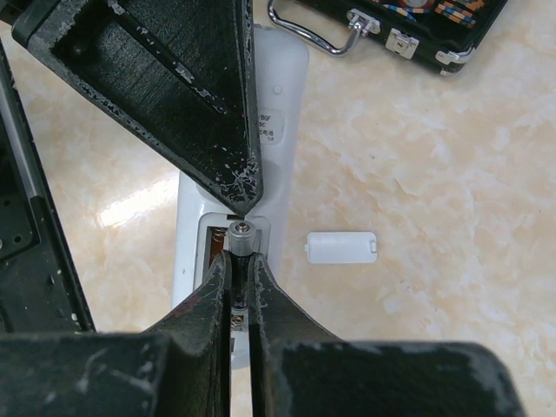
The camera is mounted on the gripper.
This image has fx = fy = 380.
> Point (460,294) and point (296,361): which is further from the camera?
Between point (296,361) and point (460,294), the one that lies farther from the camera is point (460,294).
> Taking depth into account, what's the distance between point (354,115) and point (296,361)? I need it in cm. Round it.
The distance of point (354,115) from point (296,361) is about 36 centimeters.
> How far into the scene is point (316,201), counting from the camera? I need it in cm. Round it.
The distance from the camera to point (316,201) is 35 centimeters.
> Measured from the camera, is point (291,118) farther than point (36,117)? (yes/no)
No.
> Find out if point (89,172) is farther than 80 centimeters from the camera
(yes/no)
No.
> Guess how far point (354,115) is from the lens. I need it in cm. Round it.
The distance from the camera to point (354,115) is 37 centimeters.
> Calculate the distance from point (291,118) to point (89,172). I need it in cm. Round it.
In the real scene, point (291,118) and point (89,172) are separated by 30 centimeters, point to point.
> How long would a straight line from point (460,294) to point (316,201) be? I need it in cm. Round it.
The Euclidean distance from point (460,294) to point (316,201) measures 15 centimeters.
